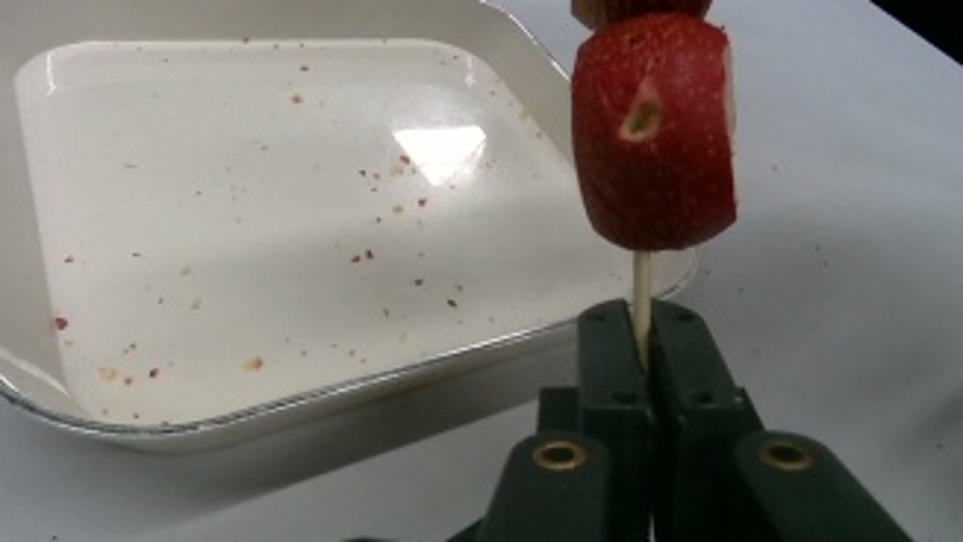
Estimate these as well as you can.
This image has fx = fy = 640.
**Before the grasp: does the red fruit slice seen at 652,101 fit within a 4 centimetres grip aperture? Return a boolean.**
true

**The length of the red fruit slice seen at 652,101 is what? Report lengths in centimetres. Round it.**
approximately 3 centimetres

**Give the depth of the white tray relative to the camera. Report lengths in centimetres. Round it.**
approximately 15 centimetres

